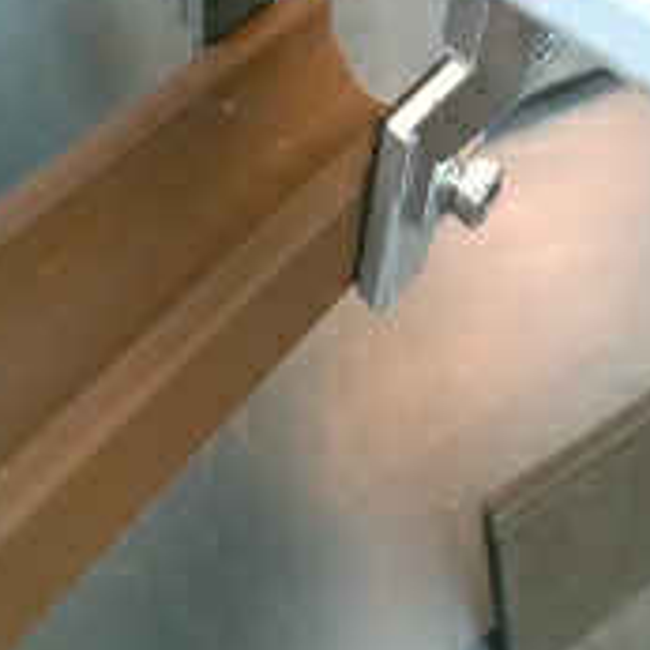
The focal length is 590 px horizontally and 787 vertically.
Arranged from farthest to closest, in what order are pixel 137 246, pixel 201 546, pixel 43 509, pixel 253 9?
pixel 201 546
pixel 253 9
pixel 137 246
pixel 43 509

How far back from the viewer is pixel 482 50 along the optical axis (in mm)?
111

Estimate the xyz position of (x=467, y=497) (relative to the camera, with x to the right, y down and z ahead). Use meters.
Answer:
(0.045, 0.041, 0.194)

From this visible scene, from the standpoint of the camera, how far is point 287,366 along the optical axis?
0.688 ft

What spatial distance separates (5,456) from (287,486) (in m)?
0.098

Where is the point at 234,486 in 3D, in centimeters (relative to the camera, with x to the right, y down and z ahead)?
(-2.9, 3.9, 18.7)

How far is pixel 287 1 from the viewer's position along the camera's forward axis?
5.97 inches

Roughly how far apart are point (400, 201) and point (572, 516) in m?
0.086

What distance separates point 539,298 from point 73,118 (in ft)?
0.595

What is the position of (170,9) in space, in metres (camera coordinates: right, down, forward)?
(-0.057, -0.087, 0.210)

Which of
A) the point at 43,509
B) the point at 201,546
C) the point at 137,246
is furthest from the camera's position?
the point at 201,546

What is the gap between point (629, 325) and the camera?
235 mm

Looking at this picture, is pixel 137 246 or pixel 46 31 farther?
pixel 46 31

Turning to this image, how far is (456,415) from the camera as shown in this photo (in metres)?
0.208

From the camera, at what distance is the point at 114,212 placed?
0.124 meters

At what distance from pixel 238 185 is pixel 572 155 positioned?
0.194 metres

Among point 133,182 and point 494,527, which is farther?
point 494,527

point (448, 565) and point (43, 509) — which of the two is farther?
point (448, 565)

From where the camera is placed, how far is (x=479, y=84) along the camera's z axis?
115 mm

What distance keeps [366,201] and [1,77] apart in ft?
0.459

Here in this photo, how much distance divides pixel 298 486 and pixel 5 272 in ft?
0.352

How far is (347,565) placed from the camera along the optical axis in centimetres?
18.0

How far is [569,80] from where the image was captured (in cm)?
29.4
